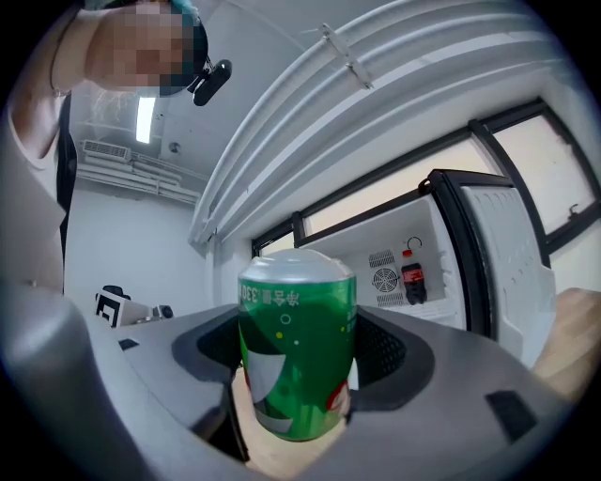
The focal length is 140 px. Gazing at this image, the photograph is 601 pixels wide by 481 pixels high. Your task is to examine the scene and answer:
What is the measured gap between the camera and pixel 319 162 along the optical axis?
3.185 ft

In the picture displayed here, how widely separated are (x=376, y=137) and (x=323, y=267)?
0.943 m

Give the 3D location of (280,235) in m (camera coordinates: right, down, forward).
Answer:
(-0.248, -0.012, 1.623)

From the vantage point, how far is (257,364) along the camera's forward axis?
0.215 feet

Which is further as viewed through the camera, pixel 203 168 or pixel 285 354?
pixel 203 168

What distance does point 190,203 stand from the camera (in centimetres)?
219.6

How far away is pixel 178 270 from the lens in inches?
72.26

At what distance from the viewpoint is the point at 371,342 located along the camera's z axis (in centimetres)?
6.8

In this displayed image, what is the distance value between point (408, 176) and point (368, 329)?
113.2 centimetres

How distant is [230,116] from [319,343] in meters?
2.475

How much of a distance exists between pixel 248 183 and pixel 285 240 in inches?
28.15

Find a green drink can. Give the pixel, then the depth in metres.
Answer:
(297, 362), 0.061 metres

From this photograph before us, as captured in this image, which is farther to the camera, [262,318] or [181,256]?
[181,256]

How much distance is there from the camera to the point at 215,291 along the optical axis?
1923 millimetres

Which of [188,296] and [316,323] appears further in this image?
[188,296]

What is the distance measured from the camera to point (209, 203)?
52.80 inches

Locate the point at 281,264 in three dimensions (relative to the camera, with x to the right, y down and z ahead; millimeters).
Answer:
(-11, 15, 77)

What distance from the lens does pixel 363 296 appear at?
1.543 feet
